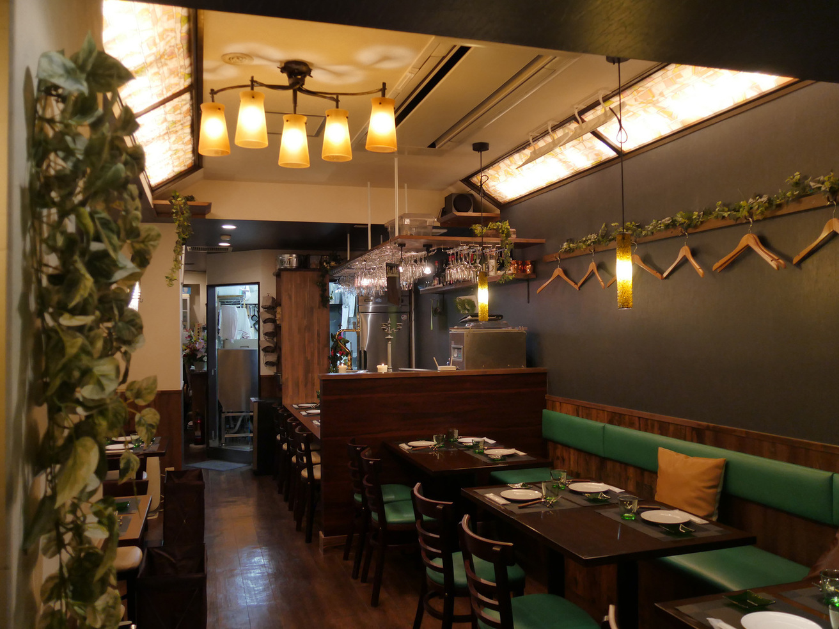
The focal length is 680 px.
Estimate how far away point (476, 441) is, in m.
4.56
